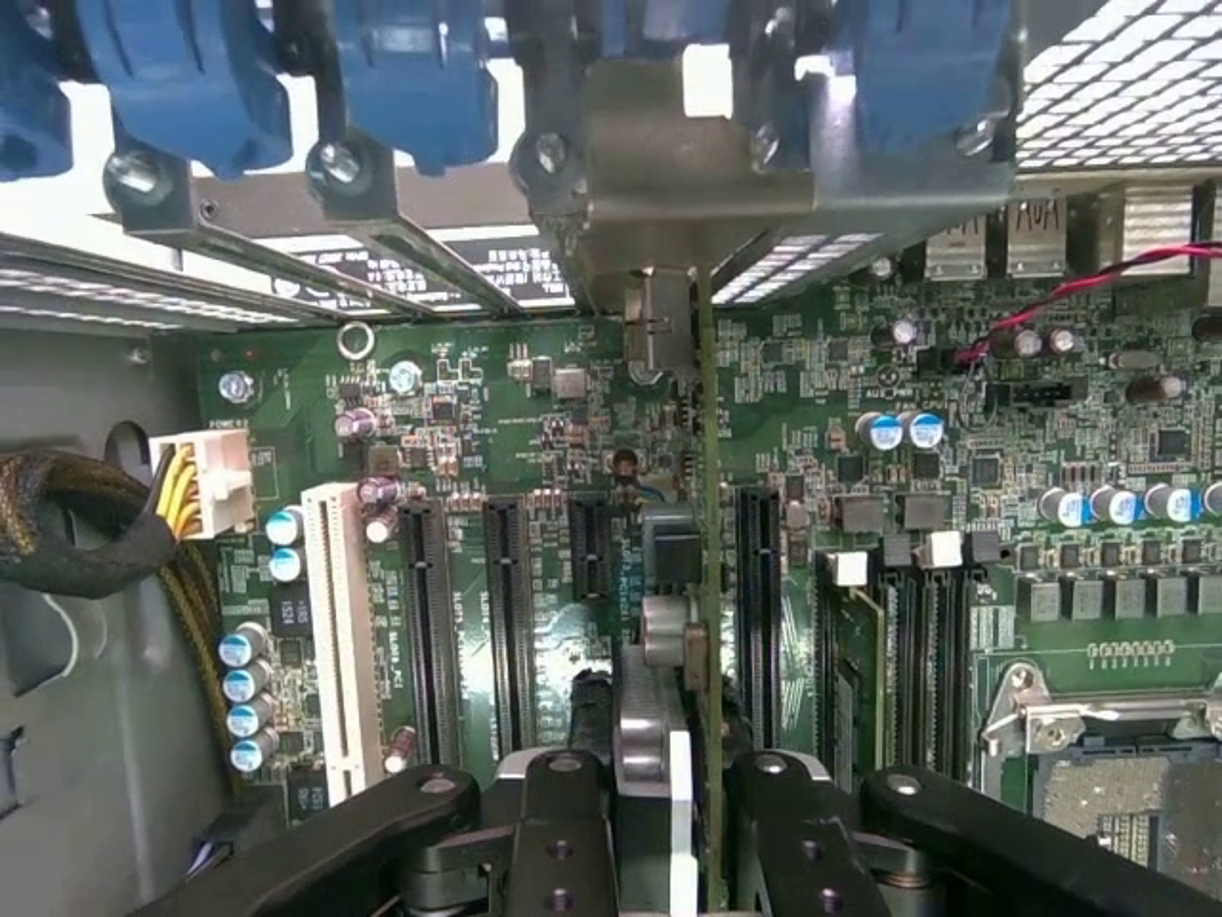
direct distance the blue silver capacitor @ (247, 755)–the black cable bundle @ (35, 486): 88 mm
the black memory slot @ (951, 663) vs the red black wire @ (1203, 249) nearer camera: The red black wire
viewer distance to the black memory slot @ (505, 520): 181 mm
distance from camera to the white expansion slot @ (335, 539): 174 mm
